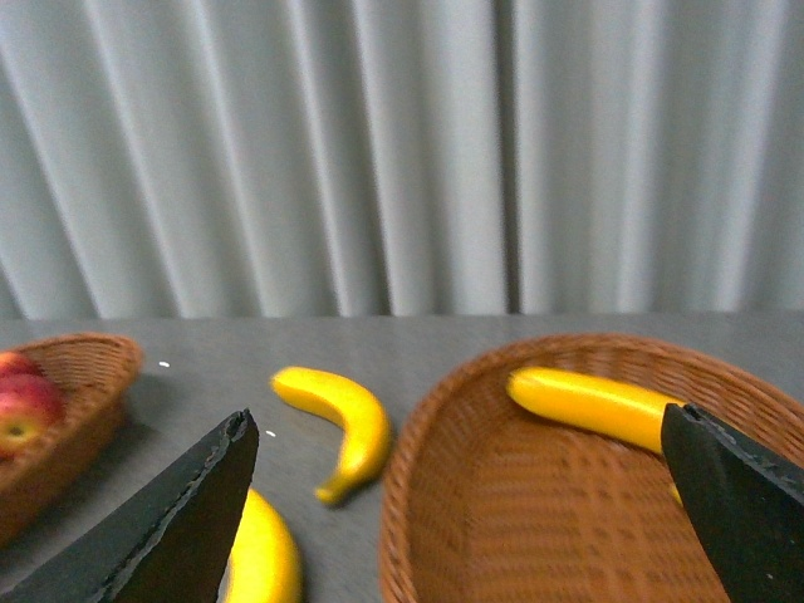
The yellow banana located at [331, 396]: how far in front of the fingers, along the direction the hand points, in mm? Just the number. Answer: 265
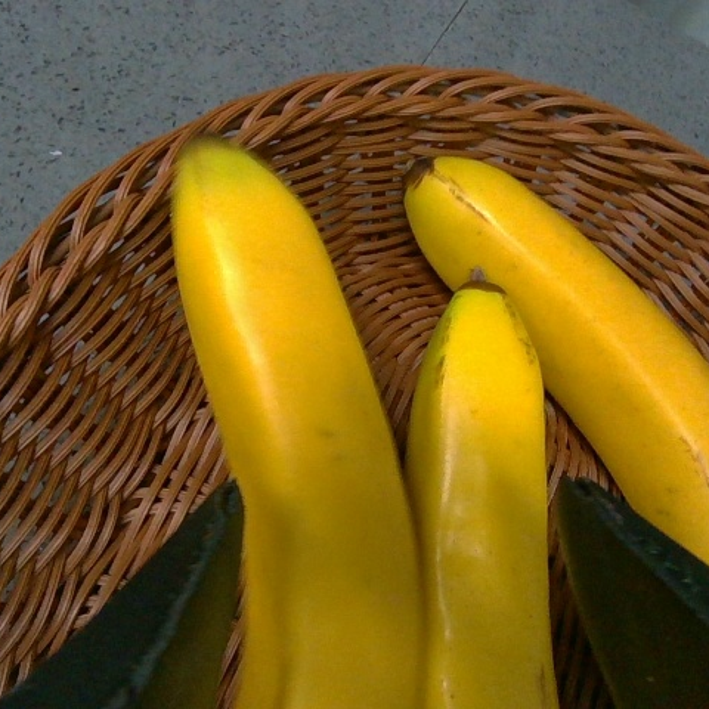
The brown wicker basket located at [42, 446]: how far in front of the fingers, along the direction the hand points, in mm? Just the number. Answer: 38
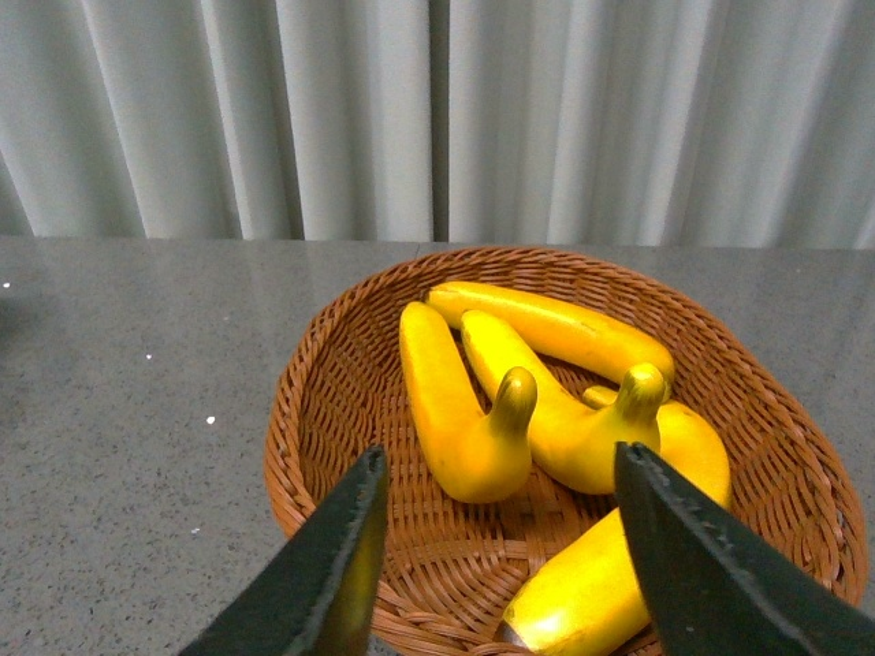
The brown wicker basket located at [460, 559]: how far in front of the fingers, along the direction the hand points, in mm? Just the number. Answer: 91
